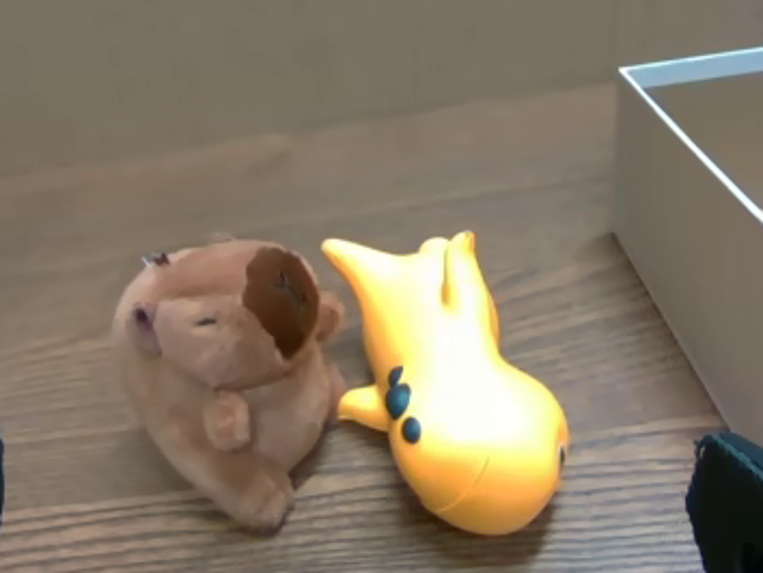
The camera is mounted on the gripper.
Is the brown plush animal located at <225, 324> at a distance of less than 30 cm from the tips of the gripper fingers?
=> Yes.
How far left or right should I steer the arm to line up with the yellow toy located at <468, 414>? Round it.
=> Right 4 cm.
how far ahead along the gripper direction is the yellow toy located at <468, 414>
Round it.
=> 11 cm.
